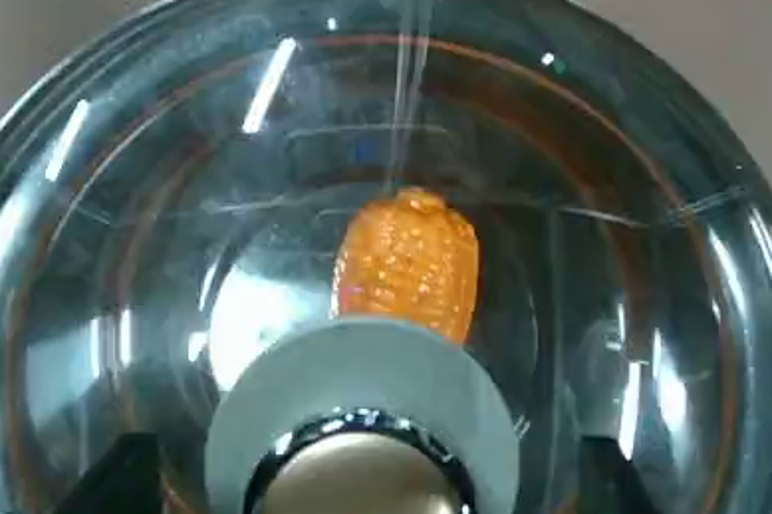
Query: Question for the scene: gripper goes 7 centimeters ahead in its facing direction — is the orange corn still beyond it?
Options: No | Yes
Result: Yes
Query: Up or down, in the image from the gripper's camera, to point the fingers at the orange corn?
Options: down | up
Result: up
Query: How far does the hand need to go straight ahead to be even with the lid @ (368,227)?
Options: 16 centimeters | 10 centimeters | 7 centimeters
Result: 10 centimeters
Query: Does the extended centerline of the gripper come within 1 centimeter of the lid?
Options: Yes | No
Result: No
